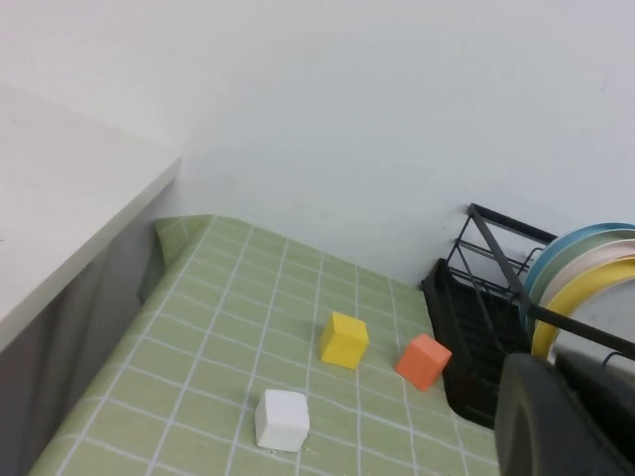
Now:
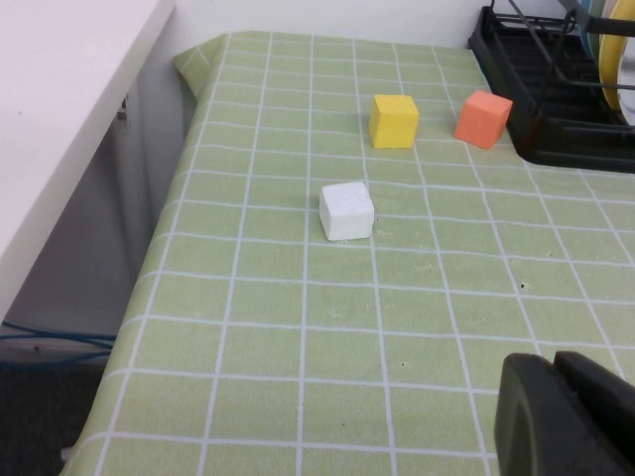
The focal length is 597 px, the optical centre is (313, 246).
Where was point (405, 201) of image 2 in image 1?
[338, 423]
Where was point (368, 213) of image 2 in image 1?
[303, 428]
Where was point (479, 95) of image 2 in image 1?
[424, 339]
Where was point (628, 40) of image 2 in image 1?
[560, 331]
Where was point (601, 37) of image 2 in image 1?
[537, 321]
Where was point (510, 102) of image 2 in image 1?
[449, 353]
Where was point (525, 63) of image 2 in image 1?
[467, 319]
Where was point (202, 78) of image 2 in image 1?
[177, 247]
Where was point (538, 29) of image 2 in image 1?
[483, 291]
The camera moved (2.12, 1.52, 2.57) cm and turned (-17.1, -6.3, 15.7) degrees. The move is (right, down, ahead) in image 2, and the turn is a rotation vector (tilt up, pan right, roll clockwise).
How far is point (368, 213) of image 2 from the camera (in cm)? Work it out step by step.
Match in image 1: (303, 428)
Lens distortion: small
Corrected for the turn = (303, 428) rotated by (17.1, 6.3, -15.7) degrees = (392, 234)
Disparity in x = 392 − 368 = 24 px
Pixels from centre = 392 − 313 = 79 px
Depth = (focal length × move right − pixels from centre × move ahead) ÷ disparity = (597 × 2.12 − 79 × 2.57) ÷ 24 = (1265.64 − 203.03) ÷ 24 = 1062.61 ÷ 24 = 44.3 cm
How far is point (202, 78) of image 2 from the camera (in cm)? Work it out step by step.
Match in image 1: (177, 247)
Lens distortion: small
Corrected for the turn = (177, 247) rotated by (17.1, 6.3, -15.7) degrees = (221, 97)
Disparity in x = 221 − 202 = 19 px
Pixels from centre = 221 − 313 = -92 px
Depth = (focal length × move right − pixels from centre × move ahead) ÷ disparity = (597 × 2.12 − (-92) × 2.57) ÷ 19 = (1265.64 − (-236.44)) ÷ 19 = 1502.08 ÷ 19 = 79.1 cm
